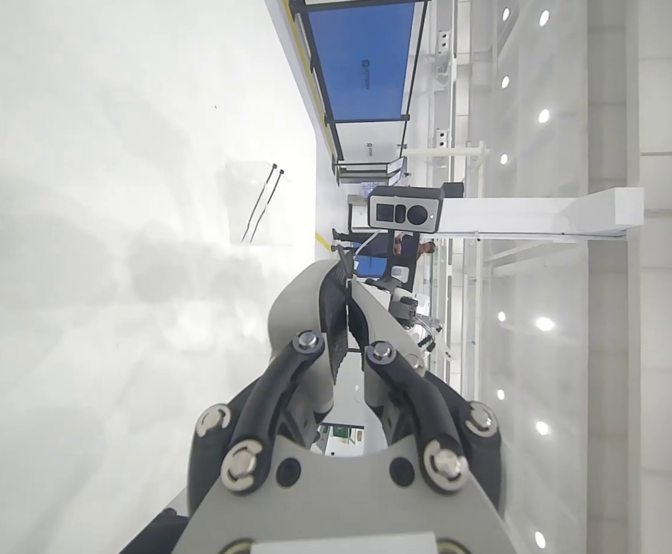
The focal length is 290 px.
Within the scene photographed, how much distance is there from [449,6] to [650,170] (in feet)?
10.852

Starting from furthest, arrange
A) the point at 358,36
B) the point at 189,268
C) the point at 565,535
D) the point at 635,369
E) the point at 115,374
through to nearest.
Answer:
the point at 565,535
the point at 635,369
the point at 358,36
the point at 189,268
the point at 115,374

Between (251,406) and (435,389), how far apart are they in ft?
0.167

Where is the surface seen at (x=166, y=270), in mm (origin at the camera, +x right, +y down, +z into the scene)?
(-138, -5, 223)

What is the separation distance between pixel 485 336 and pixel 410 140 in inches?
133.00

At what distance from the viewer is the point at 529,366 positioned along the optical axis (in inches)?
139.30

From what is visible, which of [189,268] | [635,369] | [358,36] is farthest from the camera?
[635,369]

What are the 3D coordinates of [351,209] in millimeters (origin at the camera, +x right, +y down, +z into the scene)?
(244, -1003, 4023)

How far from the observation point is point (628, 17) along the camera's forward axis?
237.7cm

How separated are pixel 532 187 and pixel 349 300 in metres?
4.445

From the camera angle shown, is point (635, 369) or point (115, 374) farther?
point (635, 369)

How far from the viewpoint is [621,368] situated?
251.8 centimetres

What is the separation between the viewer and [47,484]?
13.6 cm

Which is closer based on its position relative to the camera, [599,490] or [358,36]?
[358,36]

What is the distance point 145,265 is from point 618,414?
397.2cm

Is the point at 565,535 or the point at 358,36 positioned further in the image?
the point at 565,535

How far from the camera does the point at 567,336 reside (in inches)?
119.92

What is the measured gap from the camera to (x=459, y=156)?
4258 mm

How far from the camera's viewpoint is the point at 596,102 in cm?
278.9

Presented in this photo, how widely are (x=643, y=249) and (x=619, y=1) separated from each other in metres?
2.556

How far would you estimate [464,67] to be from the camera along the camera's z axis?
4.188 m

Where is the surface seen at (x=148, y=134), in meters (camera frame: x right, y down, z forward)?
(-0.138, -0.105, 0.203)

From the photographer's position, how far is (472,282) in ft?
14.922
